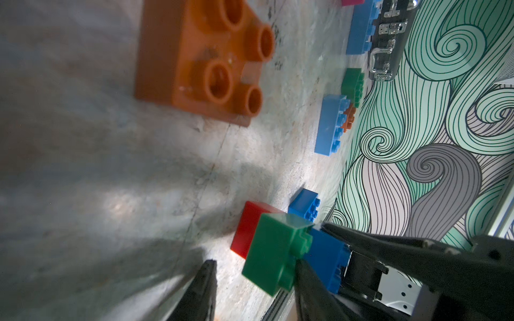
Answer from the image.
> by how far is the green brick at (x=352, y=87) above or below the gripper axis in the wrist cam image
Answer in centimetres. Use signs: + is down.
-6.2
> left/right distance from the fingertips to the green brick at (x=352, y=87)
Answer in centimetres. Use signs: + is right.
+14.6
